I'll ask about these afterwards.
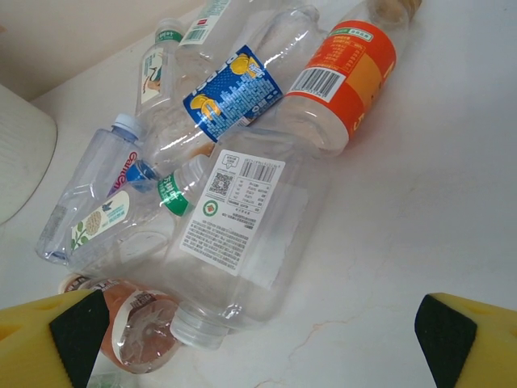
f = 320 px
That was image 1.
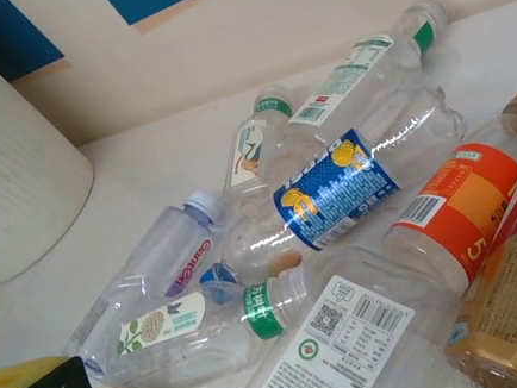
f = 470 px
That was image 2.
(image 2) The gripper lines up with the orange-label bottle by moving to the right.
